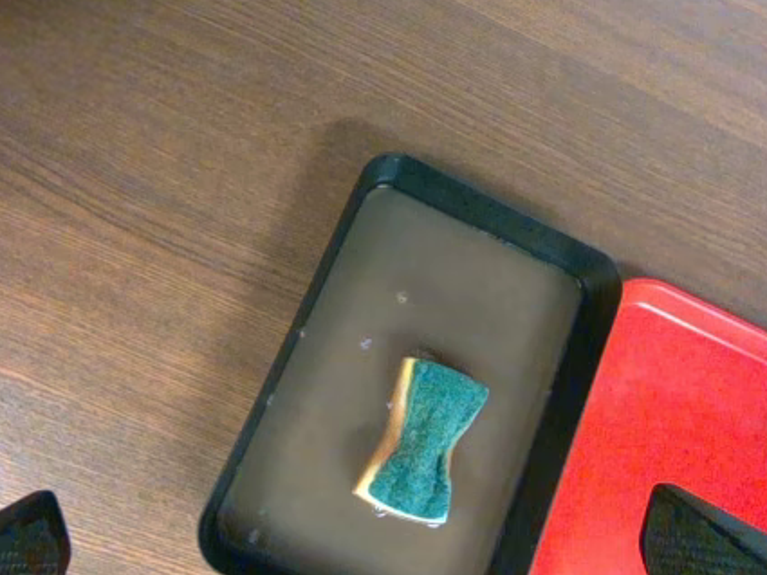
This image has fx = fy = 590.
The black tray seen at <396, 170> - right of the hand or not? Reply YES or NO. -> YES
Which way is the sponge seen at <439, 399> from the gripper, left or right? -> right
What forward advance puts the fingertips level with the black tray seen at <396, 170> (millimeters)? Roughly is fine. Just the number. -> 323
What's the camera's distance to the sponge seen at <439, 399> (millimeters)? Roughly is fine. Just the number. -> 364
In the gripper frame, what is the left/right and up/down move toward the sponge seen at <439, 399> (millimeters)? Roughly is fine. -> right 50, then down 136
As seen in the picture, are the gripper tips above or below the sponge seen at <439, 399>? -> below
